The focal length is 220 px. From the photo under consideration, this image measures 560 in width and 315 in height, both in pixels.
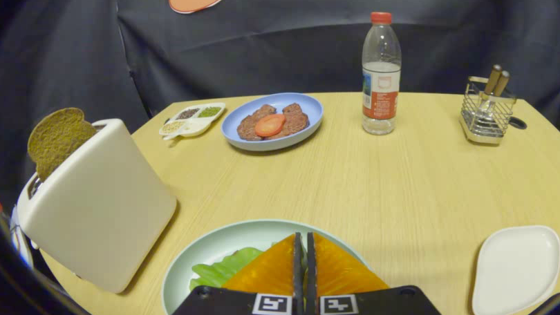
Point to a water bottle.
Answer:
(379, 75)

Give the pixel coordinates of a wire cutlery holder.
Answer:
[488,113]

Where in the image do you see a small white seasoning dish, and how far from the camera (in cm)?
(193,119), 54.3 cm

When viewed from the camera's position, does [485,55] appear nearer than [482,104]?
No

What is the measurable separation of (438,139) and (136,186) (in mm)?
463

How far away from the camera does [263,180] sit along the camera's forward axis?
33.4 cm

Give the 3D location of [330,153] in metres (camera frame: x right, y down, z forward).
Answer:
(0.082, -0.008, 0.357)

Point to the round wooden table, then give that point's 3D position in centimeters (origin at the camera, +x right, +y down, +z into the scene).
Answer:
[414, 189], at (17.2, 5.2, 24.9)

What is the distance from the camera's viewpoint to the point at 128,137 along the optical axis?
214mm

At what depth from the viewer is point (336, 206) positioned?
0.264m

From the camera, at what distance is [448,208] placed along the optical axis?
207mm

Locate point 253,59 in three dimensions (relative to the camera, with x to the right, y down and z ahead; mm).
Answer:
(-96, -364, 659)

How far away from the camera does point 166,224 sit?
0.264 meters

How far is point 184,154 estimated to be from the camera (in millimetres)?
451

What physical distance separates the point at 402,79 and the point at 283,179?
528 millimetres

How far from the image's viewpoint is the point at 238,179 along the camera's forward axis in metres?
0.348

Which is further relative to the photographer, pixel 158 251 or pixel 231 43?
pixel 231 43

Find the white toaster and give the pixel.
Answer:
(100, 211)

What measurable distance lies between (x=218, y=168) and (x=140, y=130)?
0.483 metres

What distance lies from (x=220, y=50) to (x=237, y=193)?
600 mm

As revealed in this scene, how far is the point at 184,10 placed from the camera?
57.6 centimetres

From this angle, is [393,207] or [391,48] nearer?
[393,207]

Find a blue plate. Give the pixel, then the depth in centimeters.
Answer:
(303, 105), 48.4 centimeters
